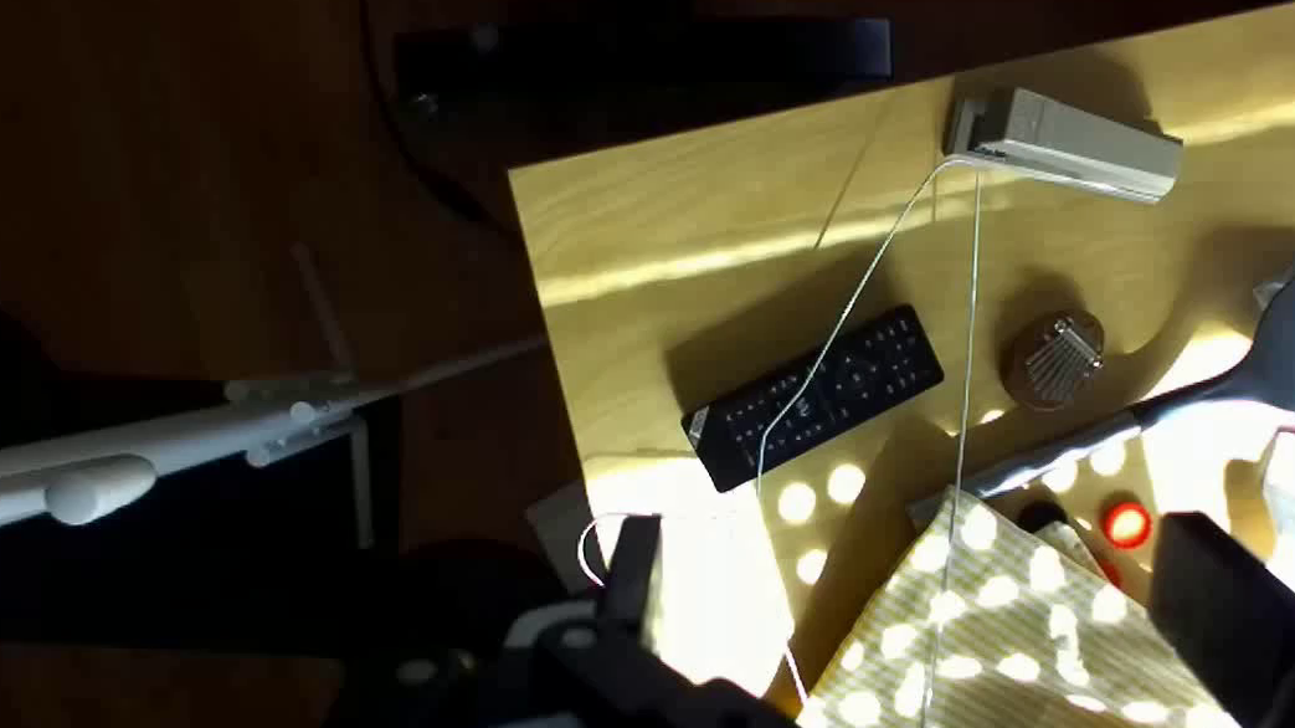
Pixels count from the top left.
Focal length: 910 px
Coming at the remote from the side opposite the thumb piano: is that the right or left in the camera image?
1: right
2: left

2

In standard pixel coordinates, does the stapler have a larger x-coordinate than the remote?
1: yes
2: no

1

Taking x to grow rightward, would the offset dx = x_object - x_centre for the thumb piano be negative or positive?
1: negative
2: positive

2

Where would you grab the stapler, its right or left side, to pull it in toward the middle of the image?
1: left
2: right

1

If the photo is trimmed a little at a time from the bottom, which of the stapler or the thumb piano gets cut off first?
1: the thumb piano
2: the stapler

1

